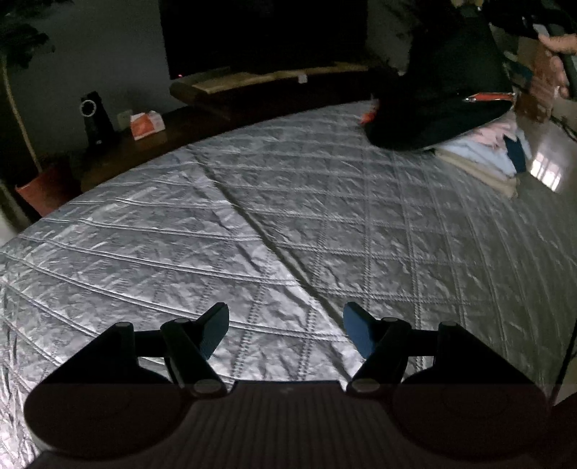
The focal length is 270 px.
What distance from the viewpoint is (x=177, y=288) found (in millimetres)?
239

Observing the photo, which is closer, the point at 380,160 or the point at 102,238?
the point at 102,238

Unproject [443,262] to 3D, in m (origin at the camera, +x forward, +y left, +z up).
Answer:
(0.246, -0.163, -0.018)

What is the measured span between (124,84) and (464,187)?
123.2 centimetres

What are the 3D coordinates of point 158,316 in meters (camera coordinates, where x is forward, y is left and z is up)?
(0.218, 0.115, -0.065)

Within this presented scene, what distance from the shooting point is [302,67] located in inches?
37.68

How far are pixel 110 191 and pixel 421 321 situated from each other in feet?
1.501

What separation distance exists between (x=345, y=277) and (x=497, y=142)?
32.3 cm

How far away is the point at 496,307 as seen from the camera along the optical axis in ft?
0.661

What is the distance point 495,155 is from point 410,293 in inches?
11.04

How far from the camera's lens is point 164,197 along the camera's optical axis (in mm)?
341

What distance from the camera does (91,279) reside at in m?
0.246

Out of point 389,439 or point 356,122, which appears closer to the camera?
point 389,439

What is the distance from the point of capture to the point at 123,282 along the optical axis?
24.4cm

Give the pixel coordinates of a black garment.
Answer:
(440, 90)

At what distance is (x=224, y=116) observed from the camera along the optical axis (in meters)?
0.844

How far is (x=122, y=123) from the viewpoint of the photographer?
926mm

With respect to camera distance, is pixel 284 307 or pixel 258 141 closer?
pixel 284 307
